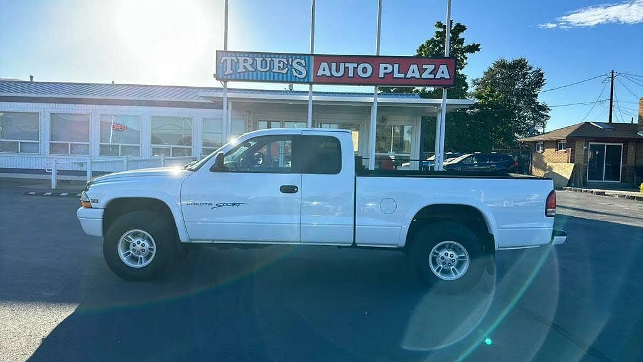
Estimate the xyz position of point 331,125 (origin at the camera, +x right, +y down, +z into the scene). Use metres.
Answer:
(0.38, -2.17, 16.91)

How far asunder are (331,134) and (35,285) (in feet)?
13.2

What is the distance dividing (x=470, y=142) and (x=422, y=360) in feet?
107

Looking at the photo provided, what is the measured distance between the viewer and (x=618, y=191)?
19922 mm

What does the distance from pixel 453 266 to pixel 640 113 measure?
2139 centimetres

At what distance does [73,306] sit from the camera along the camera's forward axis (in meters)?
4.57

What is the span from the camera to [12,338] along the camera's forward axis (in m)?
3.81

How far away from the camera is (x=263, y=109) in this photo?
55.0 feet

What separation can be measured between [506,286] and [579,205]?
38.3 feet

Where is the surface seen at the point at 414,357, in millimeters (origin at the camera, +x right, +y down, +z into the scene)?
(784, 1497, 3674)

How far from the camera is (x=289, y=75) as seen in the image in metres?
12.2

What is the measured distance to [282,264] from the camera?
21.1 feet

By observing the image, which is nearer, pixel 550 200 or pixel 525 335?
pixel 525 335

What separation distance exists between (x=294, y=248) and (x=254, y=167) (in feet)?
7.80

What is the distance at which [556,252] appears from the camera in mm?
7730

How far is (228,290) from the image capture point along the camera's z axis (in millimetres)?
5184

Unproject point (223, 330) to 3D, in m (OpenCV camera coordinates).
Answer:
(-0.92, 1.40, 4.09)

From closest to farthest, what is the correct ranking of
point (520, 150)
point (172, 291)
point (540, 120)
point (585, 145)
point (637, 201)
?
point (172, 291) → point (637, 201) → point (585, 145) → point (520, 150) → point (540, 120)

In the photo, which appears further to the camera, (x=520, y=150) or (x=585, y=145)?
(x=520, y=150)

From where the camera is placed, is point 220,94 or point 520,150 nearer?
point 220,94

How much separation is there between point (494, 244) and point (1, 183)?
18294 millimetres

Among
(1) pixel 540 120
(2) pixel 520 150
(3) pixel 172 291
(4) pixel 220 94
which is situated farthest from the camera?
(1) pixel 540 120

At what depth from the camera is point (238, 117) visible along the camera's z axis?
1725 centimetres
